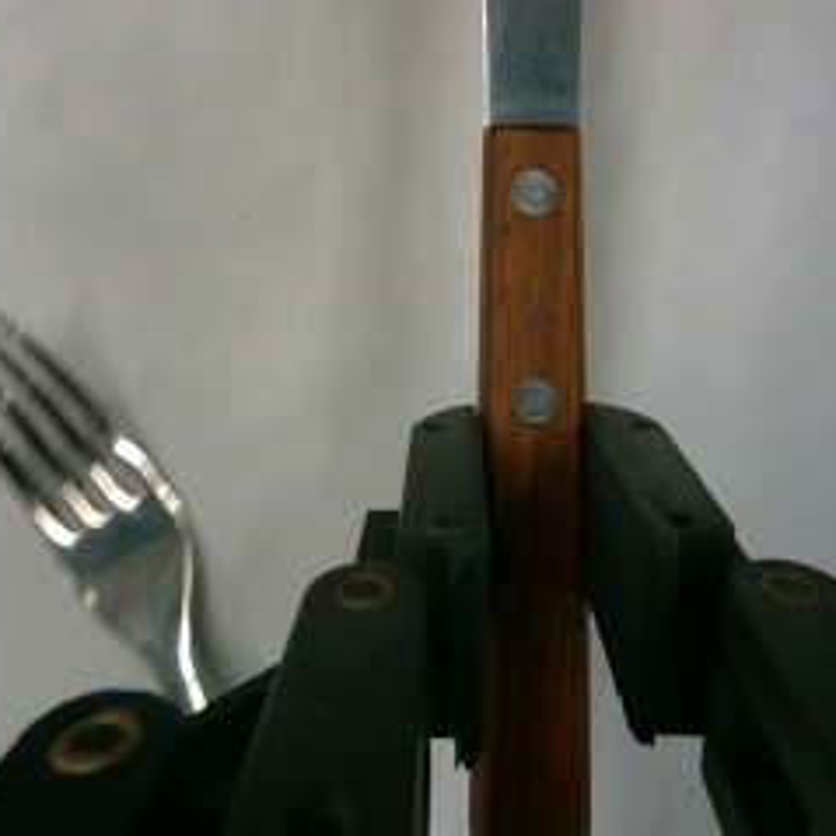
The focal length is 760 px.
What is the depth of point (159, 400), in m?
0.145
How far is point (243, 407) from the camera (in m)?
0.145
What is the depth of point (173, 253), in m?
0.148
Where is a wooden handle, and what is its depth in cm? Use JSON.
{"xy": [533, 764], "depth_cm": 8.4}
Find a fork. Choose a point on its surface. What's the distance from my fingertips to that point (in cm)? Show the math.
Where the fingertips would meet: at (533, 467), depth ~ 11.4 cm
Fork: at (106, 508), depth ~ 14.2 cm
Forward = object depth - fingertip depth = 14.2 - 11.4 = 2.8 cm
Right of the fingertips ~ -7.8 cm
Down from the fingertips ~ 1.0 cm
Straight-line distance = sqrt(forward**2 + right**2 + down**2) = sqrt(2.8**2 + (-7.8)**2 + 1.0**2) = 8.3 cm
